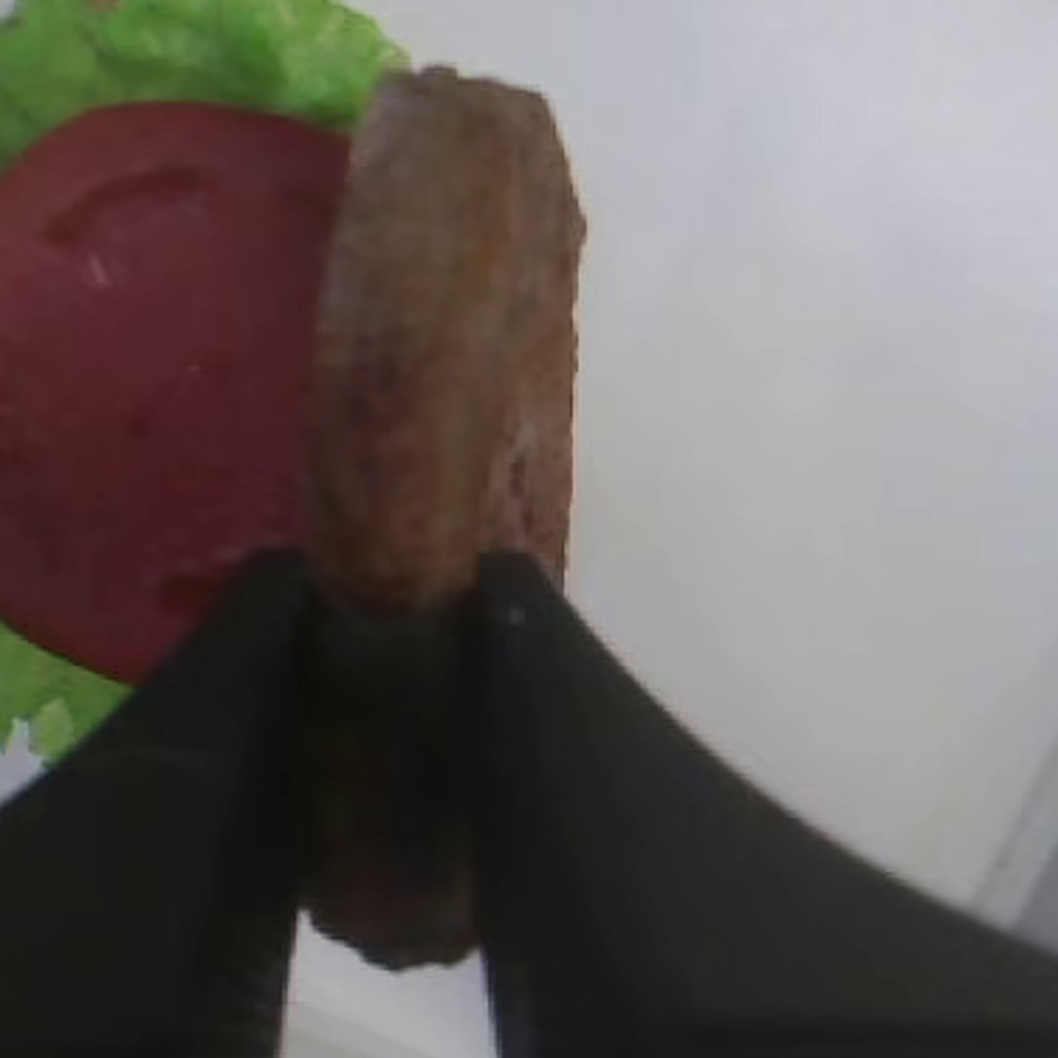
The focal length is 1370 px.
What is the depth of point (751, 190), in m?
0.22
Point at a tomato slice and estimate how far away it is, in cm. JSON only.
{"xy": [111, 362], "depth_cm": 18.9}
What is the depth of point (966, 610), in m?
0.23
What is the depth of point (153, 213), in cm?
18.7
